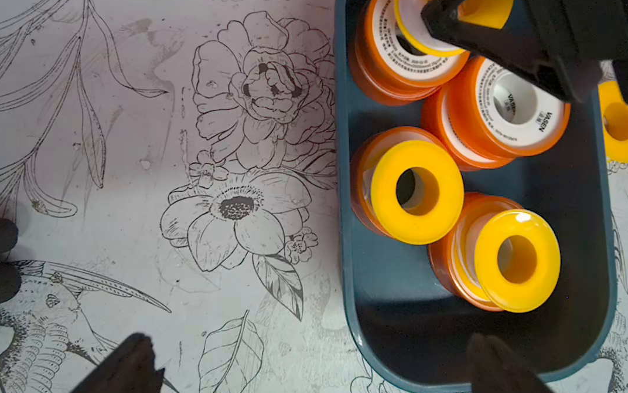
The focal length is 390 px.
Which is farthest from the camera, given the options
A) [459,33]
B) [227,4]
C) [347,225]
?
[227,4]

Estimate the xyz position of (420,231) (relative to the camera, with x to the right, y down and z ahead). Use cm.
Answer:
(6.4, 1.8, 24.2)

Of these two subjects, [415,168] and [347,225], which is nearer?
[347,225]

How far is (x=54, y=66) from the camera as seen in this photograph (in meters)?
0.258

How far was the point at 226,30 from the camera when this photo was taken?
0.273 m

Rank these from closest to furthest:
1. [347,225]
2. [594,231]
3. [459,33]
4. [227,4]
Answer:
[459,33] → [347,225] → [594,231] → [227,4]

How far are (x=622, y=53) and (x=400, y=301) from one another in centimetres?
21.1

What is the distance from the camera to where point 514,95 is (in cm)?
26.2

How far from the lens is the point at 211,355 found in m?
0.277

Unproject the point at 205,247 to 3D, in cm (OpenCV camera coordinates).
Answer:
(-7.3, 3.0, 27.4)

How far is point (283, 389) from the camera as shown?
283 millimetres

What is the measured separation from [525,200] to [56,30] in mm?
352

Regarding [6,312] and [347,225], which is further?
[6,312]

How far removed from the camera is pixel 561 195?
26.8 cm

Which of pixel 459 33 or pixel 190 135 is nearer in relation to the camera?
pixel 459 33

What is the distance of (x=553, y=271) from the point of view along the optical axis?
0.253 m

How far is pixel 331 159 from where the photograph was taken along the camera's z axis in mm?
285

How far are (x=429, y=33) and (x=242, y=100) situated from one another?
0.136 meters

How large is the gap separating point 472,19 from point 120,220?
0.241 m

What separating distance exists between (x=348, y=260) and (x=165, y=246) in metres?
0.128

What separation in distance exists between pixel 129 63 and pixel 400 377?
250mm

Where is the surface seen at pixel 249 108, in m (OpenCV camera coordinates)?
(-0.046, -0.060, 0.276)

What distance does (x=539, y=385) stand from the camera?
0.081 meters
